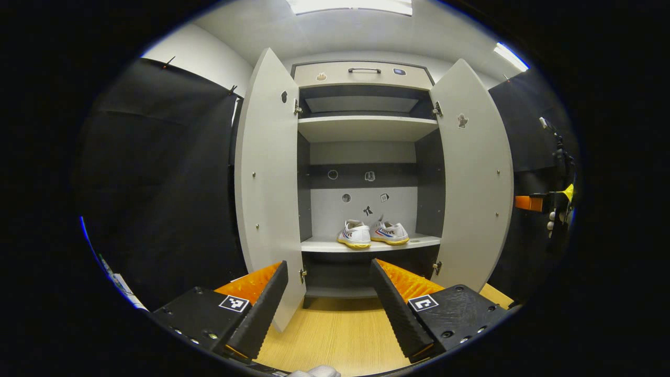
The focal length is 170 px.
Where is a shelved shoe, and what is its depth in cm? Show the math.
Pixel: (354, 236)
Opposite edges: (343, 228), (370, 241)
Size in the image = sqrt((370 - 343)^2 + (241 - 228)^2) = 30 px
Actual size: about 9.4 cm
Depth = focal length * actual size / size in the image = 170 * 9.4 / 30 = 53.3 cm
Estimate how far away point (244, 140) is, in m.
0.22
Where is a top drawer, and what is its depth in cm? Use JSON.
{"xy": [343, 72], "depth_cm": 45.3}
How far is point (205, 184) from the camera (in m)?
0.79
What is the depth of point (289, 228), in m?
0.42
